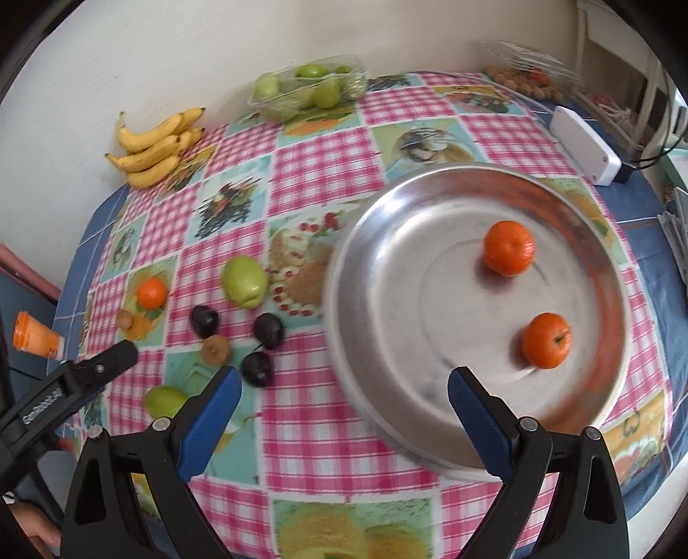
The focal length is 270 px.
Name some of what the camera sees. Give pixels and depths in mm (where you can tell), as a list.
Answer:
- round steel tray [356,343]: 164 mm
- white box [585,145]

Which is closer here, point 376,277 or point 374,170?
point 376,277

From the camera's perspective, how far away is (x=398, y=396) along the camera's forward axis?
6.14 inches

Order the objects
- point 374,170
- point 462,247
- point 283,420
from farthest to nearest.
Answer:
point 374,170, point 462,247, point 283,420

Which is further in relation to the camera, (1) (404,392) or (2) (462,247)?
(2) (462,247)

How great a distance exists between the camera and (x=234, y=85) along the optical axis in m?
0.346

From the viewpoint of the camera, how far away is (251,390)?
7.32 inches

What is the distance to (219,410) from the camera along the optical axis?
85 mm

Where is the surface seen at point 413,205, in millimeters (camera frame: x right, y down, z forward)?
(58, -73, 199)

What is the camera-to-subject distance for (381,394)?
15.0 centimetres

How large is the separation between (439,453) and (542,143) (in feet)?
1.146

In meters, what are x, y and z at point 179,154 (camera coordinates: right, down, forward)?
(-0.306, -0.266, 0.374)

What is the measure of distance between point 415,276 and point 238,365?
0.156m

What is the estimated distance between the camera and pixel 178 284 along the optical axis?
25.2 centimetres

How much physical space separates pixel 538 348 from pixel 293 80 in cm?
43.7

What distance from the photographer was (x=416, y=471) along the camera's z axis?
137mm

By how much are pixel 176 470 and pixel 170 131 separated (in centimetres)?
53.2

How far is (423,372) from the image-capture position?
6.44 inches
